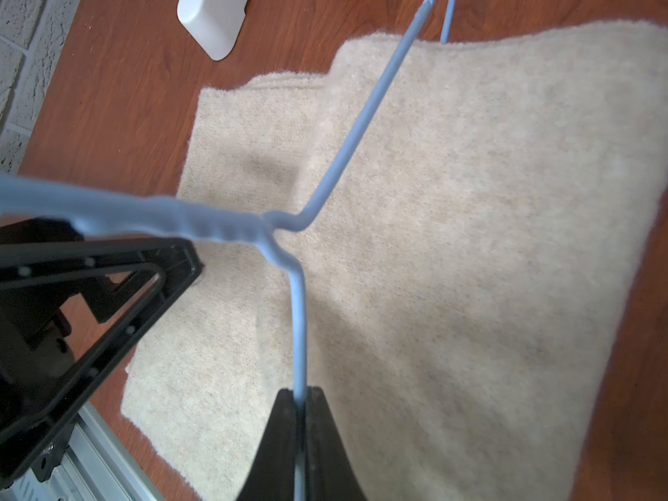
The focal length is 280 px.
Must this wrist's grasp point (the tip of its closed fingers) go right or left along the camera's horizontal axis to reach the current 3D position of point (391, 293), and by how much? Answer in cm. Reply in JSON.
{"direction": "right", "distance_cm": 3.7}

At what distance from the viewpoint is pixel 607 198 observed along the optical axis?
119 mm

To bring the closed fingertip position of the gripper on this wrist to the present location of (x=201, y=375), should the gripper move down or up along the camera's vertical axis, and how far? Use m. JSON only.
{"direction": "down", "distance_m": 0.034}

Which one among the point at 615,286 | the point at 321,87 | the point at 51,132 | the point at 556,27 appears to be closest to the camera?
the point at 615,286

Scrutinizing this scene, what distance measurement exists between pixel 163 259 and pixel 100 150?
1.102ft

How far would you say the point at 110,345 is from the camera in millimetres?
96

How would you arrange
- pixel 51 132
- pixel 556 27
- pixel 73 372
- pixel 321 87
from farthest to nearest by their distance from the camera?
pixel 51 132 → pixel 321 87 → pixel 556 27 → pixel 73 372

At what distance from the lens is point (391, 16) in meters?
0.21

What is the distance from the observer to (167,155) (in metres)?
0.27

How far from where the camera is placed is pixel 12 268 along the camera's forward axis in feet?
0.26

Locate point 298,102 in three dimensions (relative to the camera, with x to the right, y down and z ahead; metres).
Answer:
(-0.028, -0.105, 0.210)

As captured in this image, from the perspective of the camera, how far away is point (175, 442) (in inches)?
7.92

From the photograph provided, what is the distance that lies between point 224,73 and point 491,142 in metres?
0.25

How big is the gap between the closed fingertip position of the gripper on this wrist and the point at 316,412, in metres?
0.02

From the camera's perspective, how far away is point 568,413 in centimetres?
13.0

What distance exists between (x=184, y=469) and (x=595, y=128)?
0.970 feet

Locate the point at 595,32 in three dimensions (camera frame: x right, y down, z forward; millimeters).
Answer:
(108, -85, 129)

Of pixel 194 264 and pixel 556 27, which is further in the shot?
pixel 556 27

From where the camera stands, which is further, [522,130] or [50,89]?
[50,89]

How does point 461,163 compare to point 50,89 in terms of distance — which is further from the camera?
point 50,89

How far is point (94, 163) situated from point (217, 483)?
361 millimetres

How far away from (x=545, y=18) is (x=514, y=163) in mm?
106

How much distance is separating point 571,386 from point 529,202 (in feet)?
0.24

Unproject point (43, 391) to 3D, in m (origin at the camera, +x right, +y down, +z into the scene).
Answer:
(-0.095, 0.043, 0.082)

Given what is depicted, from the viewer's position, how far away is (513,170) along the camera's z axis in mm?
128

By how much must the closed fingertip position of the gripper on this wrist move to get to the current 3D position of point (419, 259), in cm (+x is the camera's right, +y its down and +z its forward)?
(5.0, -4.5, 4.2)

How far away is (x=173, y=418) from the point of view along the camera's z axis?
0.20 meters
